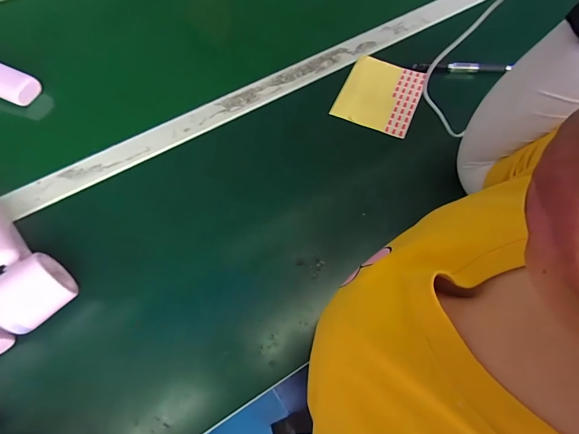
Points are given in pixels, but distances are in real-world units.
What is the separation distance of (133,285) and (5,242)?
1.543ft

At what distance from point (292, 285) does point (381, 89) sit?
600mm

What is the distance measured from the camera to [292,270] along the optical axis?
2.996 feet

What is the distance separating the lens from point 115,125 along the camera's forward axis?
2.371 ft

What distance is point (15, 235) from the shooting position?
357 mm

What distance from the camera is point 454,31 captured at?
52.4 cm

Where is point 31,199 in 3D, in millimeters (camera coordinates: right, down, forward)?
(-299, -20, 388)

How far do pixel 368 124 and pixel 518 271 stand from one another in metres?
0.273

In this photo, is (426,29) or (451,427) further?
(426,29)

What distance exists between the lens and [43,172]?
2.374ft

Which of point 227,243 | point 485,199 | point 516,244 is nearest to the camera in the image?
point 516,244

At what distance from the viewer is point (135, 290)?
773 millimetres

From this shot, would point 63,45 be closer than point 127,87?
Yes

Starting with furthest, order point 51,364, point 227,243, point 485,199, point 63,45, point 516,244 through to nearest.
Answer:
point 227,243 > point 51,364 > point 63,45 > point 485,199 > point 516,244

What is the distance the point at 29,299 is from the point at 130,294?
497 millimetres

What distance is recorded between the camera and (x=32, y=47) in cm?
59.3

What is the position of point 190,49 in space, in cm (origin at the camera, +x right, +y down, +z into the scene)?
(-18.5, -31.0, 62.1)

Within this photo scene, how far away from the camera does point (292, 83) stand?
0.464 m

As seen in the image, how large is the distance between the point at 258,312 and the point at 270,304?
0.130ft

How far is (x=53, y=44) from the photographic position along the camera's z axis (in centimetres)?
59.9

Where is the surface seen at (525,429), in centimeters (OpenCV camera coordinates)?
(9.9, 8.9, 14.0)

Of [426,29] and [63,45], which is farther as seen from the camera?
[63,45]

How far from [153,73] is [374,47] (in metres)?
0.428
